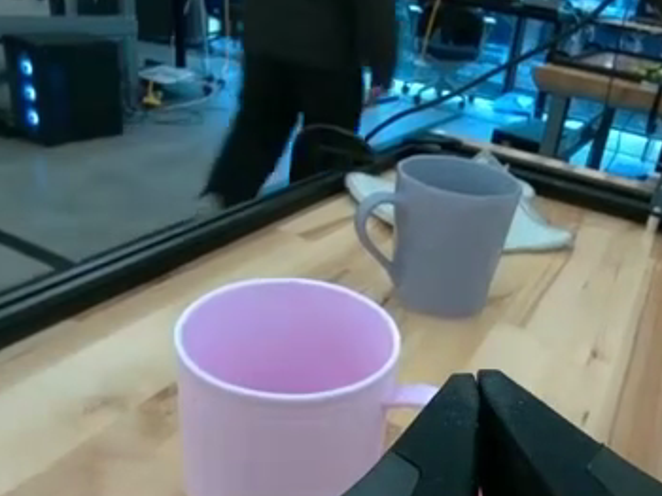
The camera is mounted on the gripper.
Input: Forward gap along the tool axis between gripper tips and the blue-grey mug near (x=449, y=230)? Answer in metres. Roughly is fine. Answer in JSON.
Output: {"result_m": 0.30}
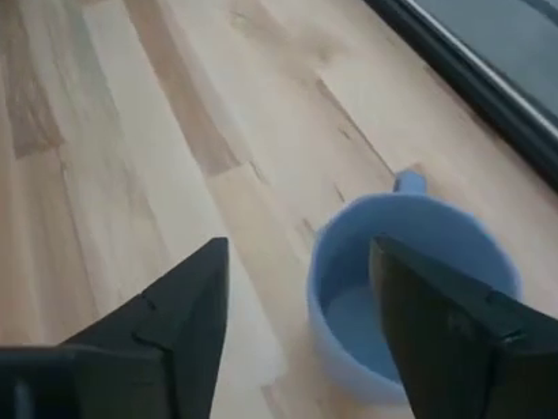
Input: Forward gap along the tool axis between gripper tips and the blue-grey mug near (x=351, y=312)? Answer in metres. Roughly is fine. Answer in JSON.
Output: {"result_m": 0.13}
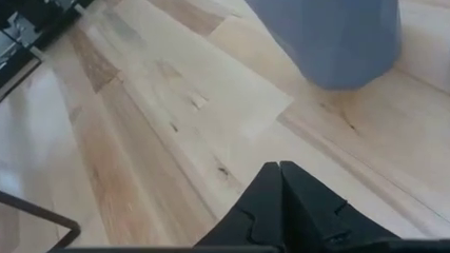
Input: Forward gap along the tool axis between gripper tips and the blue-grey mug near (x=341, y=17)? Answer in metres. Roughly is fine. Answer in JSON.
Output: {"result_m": 0.09}
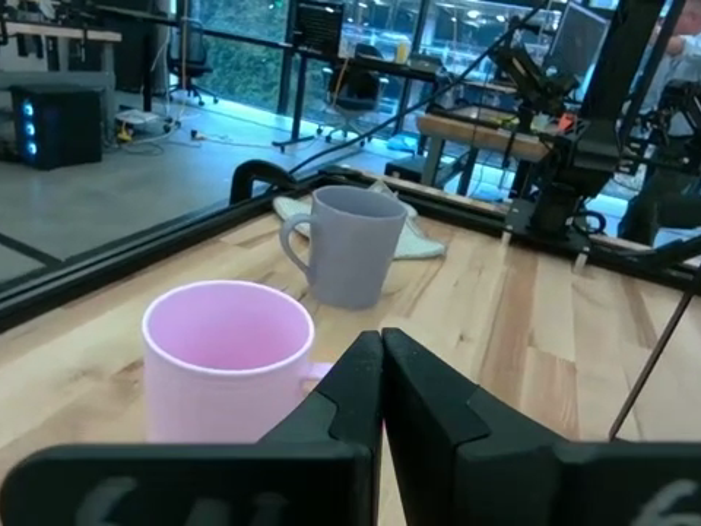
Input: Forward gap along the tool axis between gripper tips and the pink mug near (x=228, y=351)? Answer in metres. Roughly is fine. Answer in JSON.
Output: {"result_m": 0.15}
